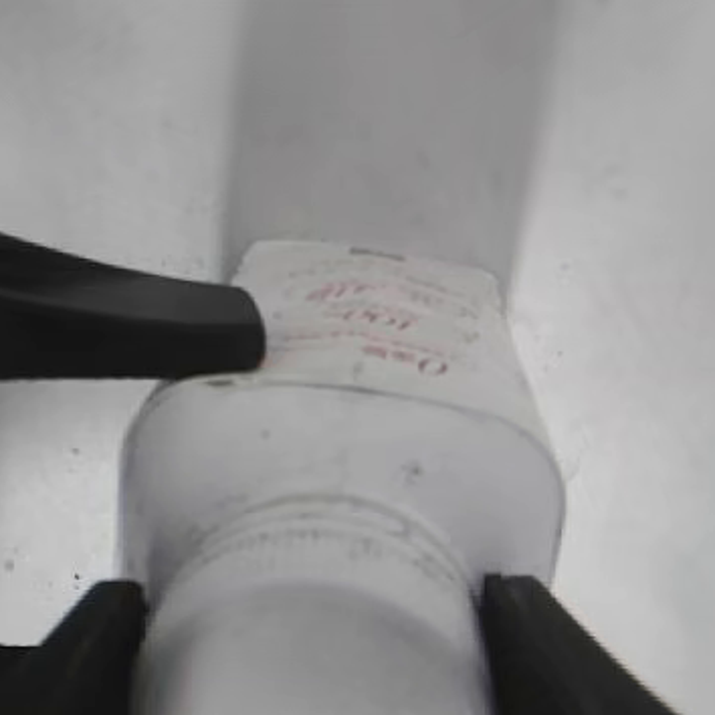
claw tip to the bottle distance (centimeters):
2.4
